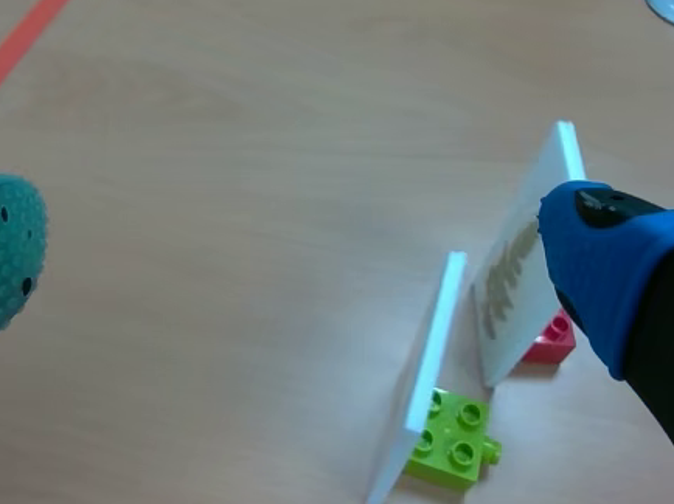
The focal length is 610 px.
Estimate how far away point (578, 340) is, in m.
0.29
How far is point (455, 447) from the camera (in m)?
0.24
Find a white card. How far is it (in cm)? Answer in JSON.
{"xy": [514, 290], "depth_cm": 25.2}
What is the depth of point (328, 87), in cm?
39.6
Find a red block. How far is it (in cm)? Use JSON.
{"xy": [555, 341], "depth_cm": 27.3}
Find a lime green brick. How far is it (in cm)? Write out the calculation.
Location: (452, 450)
Edges: (444, 485), (474, 400)
Size in pixels = √((474 - 444)² + (485 - 400)²) = 90 px
True size ≈ 3.6 cm
Distance = focal length × true size / size in pixels = 610 × 3.6 / 90 = 24.4 cm
